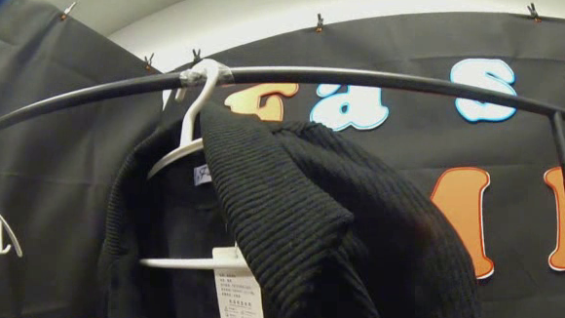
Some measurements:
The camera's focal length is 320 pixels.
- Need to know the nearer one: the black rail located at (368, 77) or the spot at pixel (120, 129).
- the black rail located at (368, 77)
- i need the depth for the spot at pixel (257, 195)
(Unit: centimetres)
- 14.4 centimetres
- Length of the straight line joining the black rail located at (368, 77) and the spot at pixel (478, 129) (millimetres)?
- 614 millimetres
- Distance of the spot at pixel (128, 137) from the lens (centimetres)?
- 118.0 centimetres
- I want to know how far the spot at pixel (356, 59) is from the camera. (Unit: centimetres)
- 104.3 centimetres
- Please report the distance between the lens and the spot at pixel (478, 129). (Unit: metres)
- 0.727 metres
